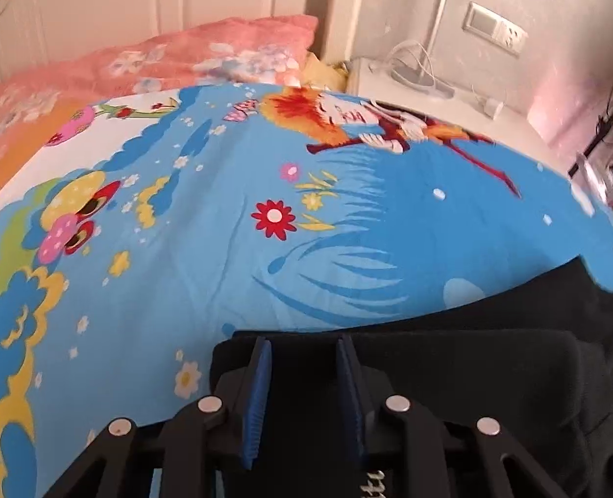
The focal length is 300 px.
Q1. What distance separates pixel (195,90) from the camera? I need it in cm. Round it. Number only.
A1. 38

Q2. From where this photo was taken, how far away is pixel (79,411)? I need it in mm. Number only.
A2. 128

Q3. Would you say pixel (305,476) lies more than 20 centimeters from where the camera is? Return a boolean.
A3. false

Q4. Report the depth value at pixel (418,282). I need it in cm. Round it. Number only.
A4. 20

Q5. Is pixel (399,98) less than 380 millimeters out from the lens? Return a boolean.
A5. false

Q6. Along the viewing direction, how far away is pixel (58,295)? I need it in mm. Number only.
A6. 177

